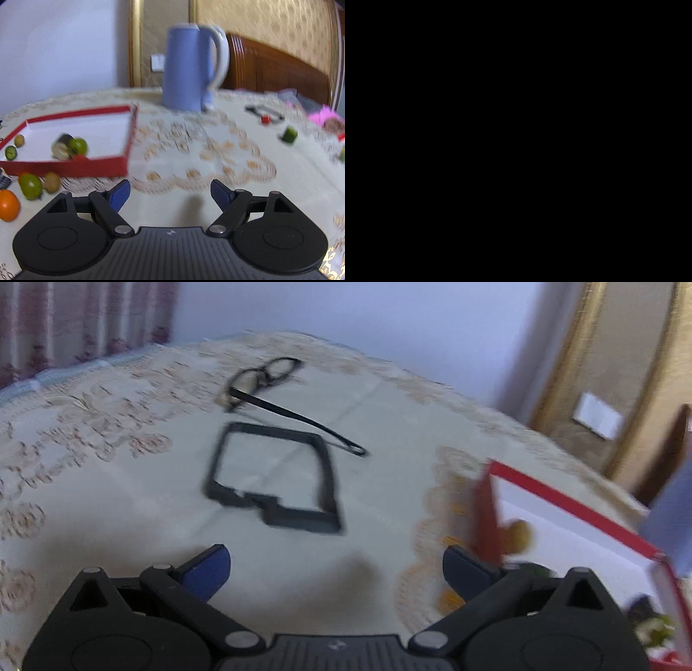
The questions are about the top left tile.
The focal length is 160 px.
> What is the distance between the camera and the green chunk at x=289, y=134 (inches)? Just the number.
10.5
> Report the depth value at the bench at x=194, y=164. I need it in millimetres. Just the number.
224
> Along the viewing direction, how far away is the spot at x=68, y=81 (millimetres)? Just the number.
802
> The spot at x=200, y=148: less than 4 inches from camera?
Nope.
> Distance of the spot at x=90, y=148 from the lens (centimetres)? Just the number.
24.7
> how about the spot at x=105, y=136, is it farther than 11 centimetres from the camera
Yep.
